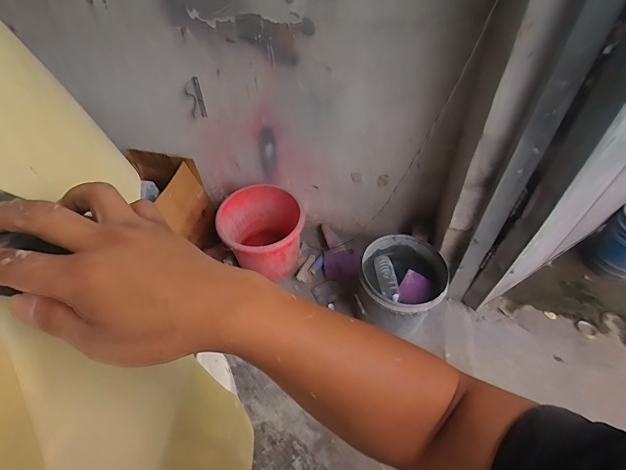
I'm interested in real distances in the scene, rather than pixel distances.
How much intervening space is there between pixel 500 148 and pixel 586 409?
114.9 cm

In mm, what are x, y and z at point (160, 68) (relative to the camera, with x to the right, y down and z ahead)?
(-581, -633, 1336)

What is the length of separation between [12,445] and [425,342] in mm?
1463

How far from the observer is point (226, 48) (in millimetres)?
1239

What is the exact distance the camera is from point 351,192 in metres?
1.629

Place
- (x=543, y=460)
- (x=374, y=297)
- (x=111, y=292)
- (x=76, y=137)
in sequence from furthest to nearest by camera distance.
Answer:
1. (x=374, y=297)
2. (x=76, y=137)
3. (x=543, y=460)
4. (x=111, y=292)

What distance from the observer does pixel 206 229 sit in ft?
5.621

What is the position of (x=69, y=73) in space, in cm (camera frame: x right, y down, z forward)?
(-96.3, -63.6, 138.8)

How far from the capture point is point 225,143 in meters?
1.543

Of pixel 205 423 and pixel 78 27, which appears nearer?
pixel 205 423

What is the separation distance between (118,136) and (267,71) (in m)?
0.817

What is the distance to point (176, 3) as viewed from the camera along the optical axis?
116.0 centimetres

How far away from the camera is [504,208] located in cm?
116.3

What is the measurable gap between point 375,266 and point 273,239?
0.679m

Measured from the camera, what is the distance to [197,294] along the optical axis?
0.670 ft

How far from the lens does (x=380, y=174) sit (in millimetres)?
1551

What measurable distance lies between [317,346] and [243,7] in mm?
1223

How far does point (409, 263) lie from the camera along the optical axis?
1.384 m

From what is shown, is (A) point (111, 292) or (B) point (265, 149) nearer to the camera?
(A) point (111, 292)

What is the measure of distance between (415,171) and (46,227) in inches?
55.69

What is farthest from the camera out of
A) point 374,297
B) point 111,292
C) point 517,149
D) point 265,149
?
point 265,149

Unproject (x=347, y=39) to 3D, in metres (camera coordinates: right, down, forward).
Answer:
(0.112, -0.639, 1.148)
